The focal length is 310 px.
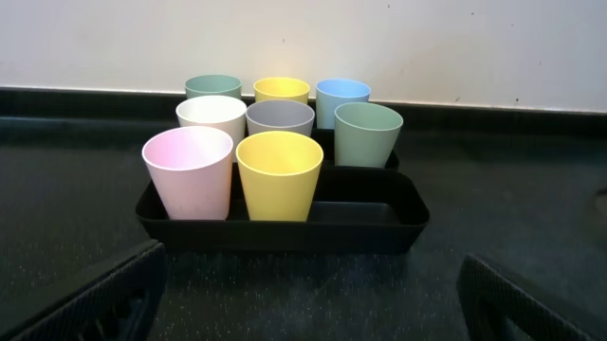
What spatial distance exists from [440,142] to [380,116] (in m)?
0.173

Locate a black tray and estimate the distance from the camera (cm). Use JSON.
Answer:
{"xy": [285, 233], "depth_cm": 26.3}

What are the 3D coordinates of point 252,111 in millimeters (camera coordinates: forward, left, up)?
(350, 50, 68)

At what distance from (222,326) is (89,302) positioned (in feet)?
0.555

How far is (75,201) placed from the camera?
33.1 centimetres

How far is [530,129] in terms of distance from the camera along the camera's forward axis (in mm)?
506

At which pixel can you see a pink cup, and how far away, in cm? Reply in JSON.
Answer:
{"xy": [190, 171], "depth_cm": 24.1}

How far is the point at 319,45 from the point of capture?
435 mm

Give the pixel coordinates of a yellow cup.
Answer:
[278, 174]

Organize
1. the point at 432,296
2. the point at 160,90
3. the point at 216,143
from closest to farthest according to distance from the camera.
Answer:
the point at 432,296 < the point at 216,143 < the point at 160,90

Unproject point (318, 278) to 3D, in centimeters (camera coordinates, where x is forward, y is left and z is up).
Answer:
(26.0, -1.8, -9.1)

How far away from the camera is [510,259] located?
0.948ft

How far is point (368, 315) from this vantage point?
23.3cm

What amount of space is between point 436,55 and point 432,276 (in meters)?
0.330

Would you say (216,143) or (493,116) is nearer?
(216,143)

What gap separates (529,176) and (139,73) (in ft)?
1.901

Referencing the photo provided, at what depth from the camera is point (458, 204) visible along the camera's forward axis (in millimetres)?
355

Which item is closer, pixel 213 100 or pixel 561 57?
pixel 213 100

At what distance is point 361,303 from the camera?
0.241 metres

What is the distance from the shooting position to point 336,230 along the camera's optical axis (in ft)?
0.855
